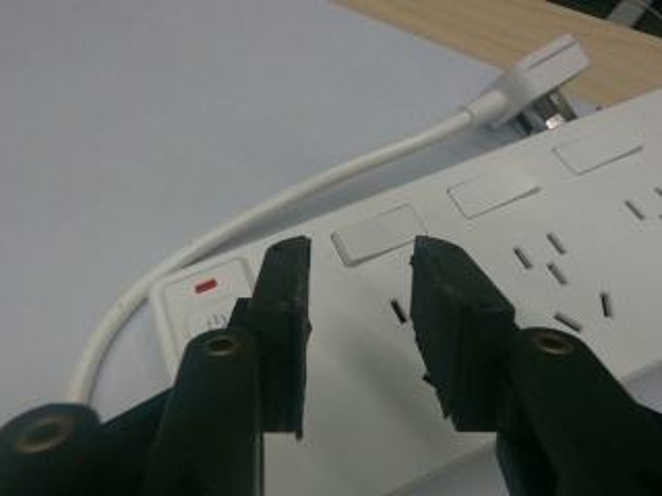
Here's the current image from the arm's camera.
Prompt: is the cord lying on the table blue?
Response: no, the cord is white

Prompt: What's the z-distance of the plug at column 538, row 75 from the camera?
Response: Around 17.2 centimeters

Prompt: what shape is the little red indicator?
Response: a small rectangle

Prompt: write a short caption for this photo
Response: black gripper over a white power strip

